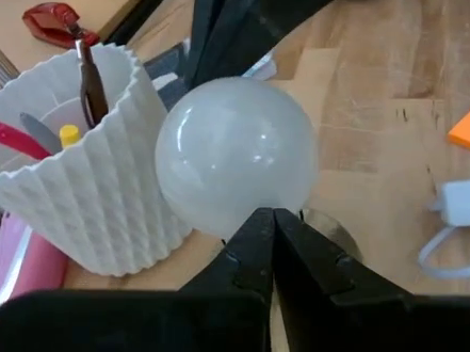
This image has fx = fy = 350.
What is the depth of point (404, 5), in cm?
37.1
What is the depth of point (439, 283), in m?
0.19
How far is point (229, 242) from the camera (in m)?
0.08
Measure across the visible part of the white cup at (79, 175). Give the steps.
Real size ≈ 10.9 cm
Edges: (37, 232), (150, 80)
Size in the image = √((150 − 37)² + (232 − 80)²) = 189 px
